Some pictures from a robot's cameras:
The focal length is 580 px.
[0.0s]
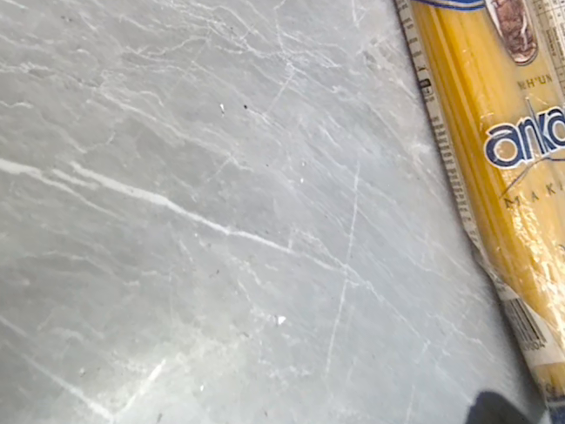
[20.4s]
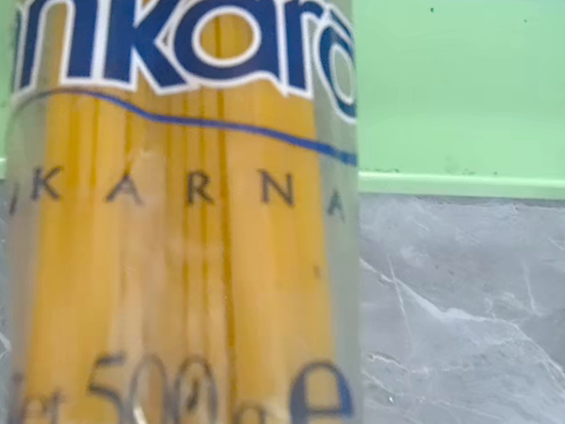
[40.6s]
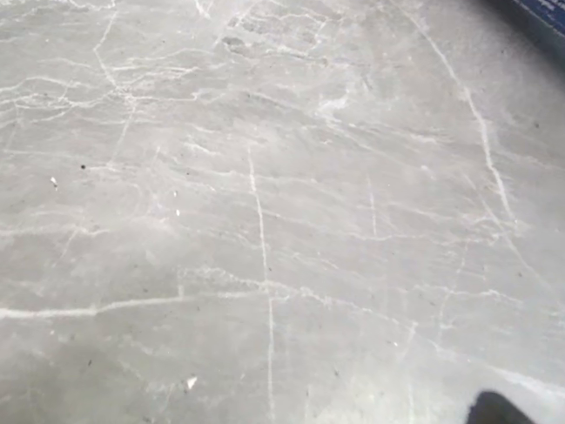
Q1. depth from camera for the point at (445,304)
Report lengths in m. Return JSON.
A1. {"value_m": 0.211}

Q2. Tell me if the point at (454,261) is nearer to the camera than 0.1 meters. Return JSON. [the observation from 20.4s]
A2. {"value": false}

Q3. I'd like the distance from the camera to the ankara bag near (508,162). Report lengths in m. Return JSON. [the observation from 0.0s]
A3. {"value_m": 0.265}

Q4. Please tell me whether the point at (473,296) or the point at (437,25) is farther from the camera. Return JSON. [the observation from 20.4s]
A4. {"value": "point at (473,296)"}

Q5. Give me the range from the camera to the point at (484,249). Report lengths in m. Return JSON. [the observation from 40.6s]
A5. {"value_m": 0.222}

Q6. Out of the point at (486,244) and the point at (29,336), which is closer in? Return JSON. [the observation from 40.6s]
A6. {"value": "point at (29,336)"}

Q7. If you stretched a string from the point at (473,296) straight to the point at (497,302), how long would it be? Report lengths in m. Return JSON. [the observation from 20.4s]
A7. {"value_m": 0.011}

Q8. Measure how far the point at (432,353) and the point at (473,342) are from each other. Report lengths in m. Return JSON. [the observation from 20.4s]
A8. {"value_m": 0.022}

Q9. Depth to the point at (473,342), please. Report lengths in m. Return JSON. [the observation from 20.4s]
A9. {"value_m": 0.304}

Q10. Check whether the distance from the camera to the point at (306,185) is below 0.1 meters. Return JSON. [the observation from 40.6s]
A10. {"value": false}

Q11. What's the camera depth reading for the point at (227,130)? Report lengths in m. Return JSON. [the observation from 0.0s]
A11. {"value_m": 0.204}

